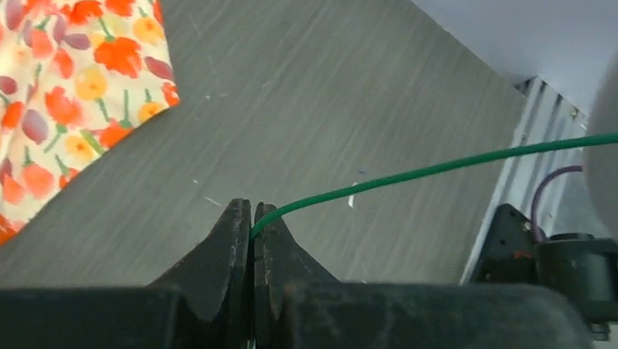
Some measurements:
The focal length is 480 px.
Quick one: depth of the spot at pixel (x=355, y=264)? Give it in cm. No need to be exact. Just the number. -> 49
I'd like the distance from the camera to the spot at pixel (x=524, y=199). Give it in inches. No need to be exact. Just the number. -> 24
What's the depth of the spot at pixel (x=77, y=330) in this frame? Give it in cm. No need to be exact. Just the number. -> 3
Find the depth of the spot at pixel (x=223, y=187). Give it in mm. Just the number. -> 452
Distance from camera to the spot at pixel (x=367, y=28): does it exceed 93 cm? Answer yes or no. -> No.
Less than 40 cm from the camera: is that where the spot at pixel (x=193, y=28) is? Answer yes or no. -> No.
